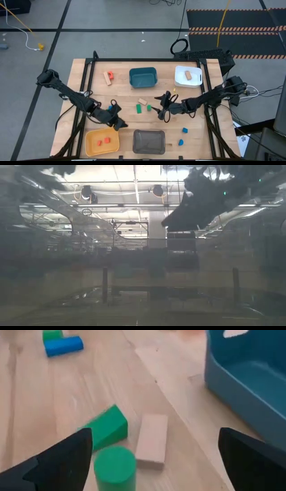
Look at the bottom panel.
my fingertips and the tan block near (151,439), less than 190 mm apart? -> yes
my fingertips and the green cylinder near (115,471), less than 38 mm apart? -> no
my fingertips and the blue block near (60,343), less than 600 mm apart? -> yes
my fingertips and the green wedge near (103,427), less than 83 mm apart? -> no
